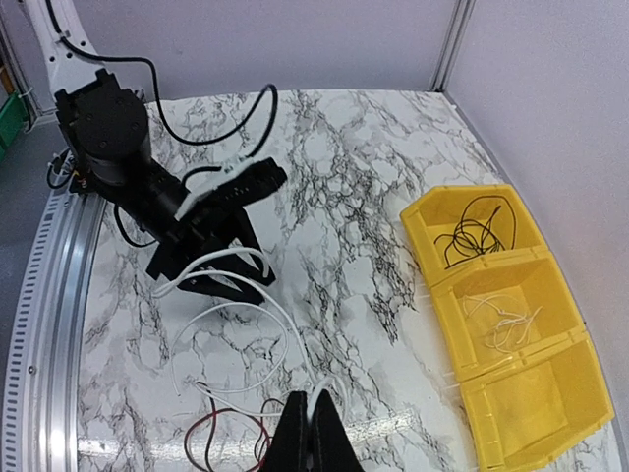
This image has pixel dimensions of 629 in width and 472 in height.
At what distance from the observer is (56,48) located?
8.95 inches

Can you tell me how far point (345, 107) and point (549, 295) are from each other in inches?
19.95

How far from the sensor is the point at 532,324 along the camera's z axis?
39.3 centimetres

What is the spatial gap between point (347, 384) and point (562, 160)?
1.601 feet

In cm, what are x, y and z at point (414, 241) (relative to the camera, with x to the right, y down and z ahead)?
(14.1, 1.1, 42.9)

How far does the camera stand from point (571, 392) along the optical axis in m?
0.31

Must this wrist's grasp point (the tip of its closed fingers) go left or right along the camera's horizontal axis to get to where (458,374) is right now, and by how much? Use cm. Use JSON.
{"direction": "right", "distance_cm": 16.7}

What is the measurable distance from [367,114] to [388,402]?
52.6 centimetres

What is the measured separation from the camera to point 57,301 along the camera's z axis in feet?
1.22

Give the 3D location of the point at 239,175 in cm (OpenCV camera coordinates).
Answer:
(-5.0, -4.3, 24.7)

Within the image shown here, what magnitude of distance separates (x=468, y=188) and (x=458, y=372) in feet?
0.80

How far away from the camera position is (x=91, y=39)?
0.55 metres

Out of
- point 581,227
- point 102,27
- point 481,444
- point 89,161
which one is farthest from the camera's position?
point 102,27

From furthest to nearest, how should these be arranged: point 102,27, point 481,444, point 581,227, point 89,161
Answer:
point 102,27 > point 581,227 > point 481,444 > point 89,161

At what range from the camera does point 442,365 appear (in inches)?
14.30

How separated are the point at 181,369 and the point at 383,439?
236mm

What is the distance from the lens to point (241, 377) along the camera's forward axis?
345mm

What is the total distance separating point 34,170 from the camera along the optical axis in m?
0.51

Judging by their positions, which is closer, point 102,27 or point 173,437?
point 173,437

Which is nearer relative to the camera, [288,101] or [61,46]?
[61,46]

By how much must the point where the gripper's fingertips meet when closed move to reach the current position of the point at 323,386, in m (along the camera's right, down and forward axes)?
(0.018, 0.113, 0.246)

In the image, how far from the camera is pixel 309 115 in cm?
62.8

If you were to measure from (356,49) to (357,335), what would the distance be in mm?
623

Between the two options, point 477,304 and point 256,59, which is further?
point 256,59

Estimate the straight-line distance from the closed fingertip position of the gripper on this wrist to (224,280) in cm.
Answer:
25.9

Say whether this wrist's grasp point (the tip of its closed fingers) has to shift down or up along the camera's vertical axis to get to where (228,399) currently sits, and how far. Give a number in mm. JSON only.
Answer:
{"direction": "down", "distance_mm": 127}

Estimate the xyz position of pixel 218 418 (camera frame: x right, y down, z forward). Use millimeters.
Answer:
(-93, 196, 315)
